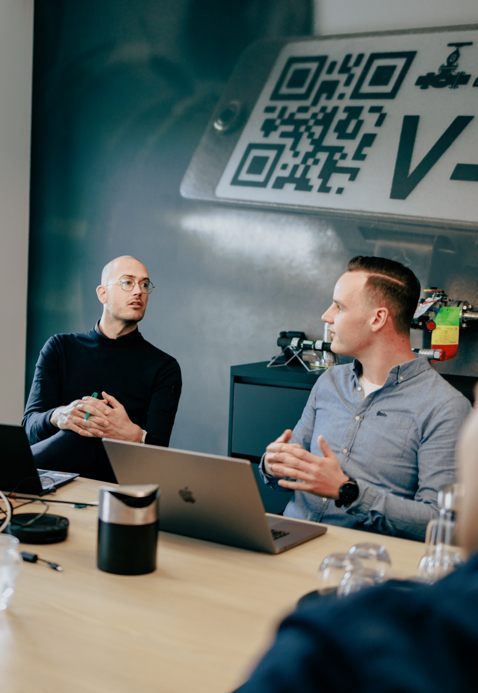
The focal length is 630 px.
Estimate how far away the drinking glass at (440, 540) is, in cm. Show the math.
Edge pixels: (449, 510), (434, 581)
Real size ≈ 12.2 cm
Apparent size = √((449 − 434)² + (581 − 510)²) = 73 px
Distance = focal length × real size / apparent size = 630 × 12.2 / 73 = 105.3 cm
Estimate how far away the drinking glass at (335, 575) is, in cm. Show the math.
Edge pixels: (319, 591), (357, 558)
Real size ≈ 7.2 cm
Apparent size = √((357 − 319)² + (591 − 558)²) = 50 px
Distance = focal length × real size / apparent size = 630 × 7.2 / 50 = 90.7 cm
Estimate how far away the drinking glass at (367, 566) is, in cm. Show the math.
Edge pixels: (355, 544), (355, 591)
Real size ≈ 6.6 cm
Apparent size = 591 − 544 = 47 px
Distance = focal length × real size / apparent size = 630 × 6.6 / 47 = 88.5 cm
